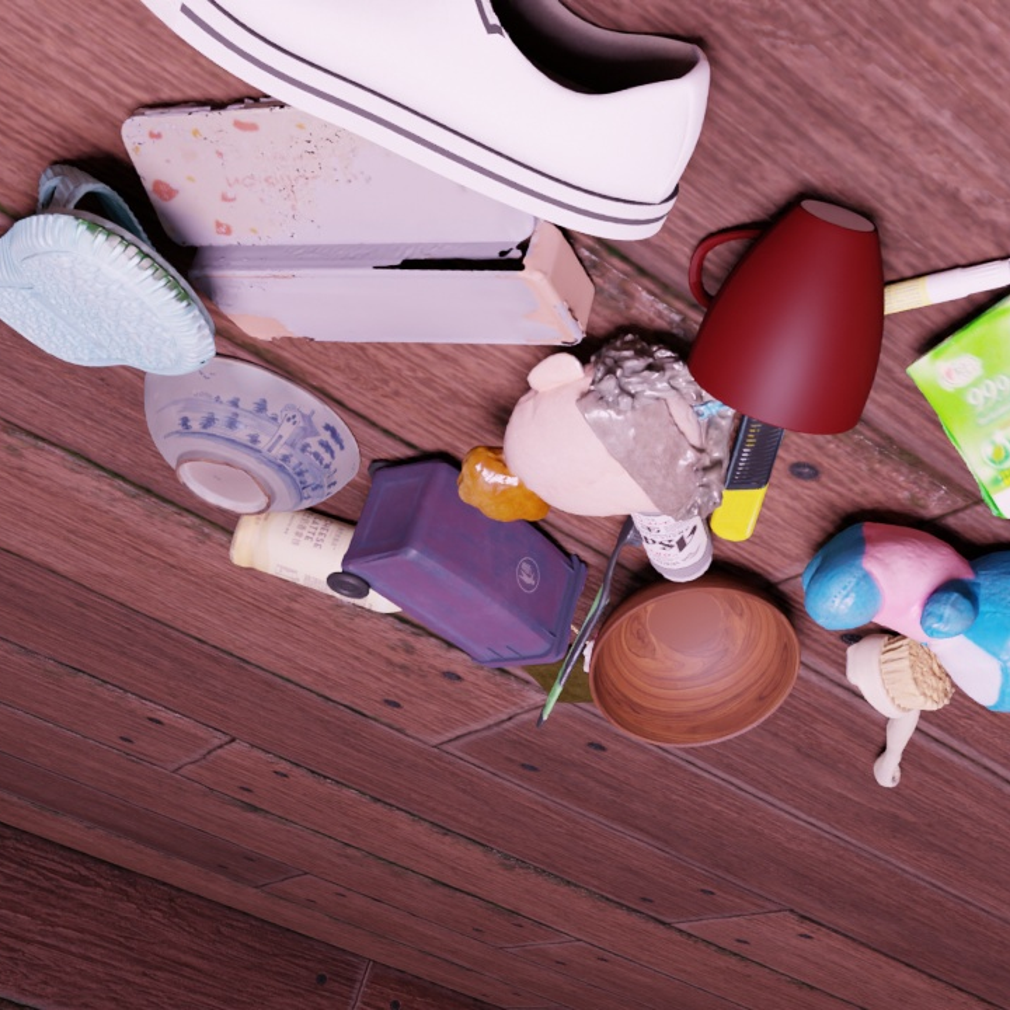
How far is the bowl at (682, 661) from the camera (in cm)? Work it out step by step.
Endpoints: (590, 661), (800, 661)
Physical span ≈ 14.9 cm
Span in pixels = 800 − 590 = 210 px
Focal length ≈ 1290 px
Depth = focal length × physical span / span in pixels = 1290 × 14.9 / 210 = 91.5 cm
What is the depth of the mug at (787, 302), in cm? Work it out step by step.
Endpoints: (803, 198), (803, 433)
Physical span ≈ 10.9 cm
Span in pixels = 433 − 198 = 235 px
Depth = focal length × physical span / span in pixels = 1290 × 10.9 / 235 = 59.8 cm
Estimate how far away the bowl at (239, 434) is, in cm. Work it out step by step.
Endpoints: (150, 434), (353, 434)
Physical span ≈ 13.6 cm
Span in pixels = 353 − 150 = 203 px
Depth = focal length × physical span / span in pixels = 1290 × 13.6 / 203 = 86.4 cm
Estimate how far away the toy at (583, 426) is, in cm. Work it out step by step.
Endpoints: (464, 494), (722, 493)
Physical span ≈ 14.5 cm
Span in pixels = √((722 − 464)² + (494 − 493)²) = 258 px
Depth = focal length × physical span / span in pixels = 1290 × 14.5 / 258 = 72.5 cm
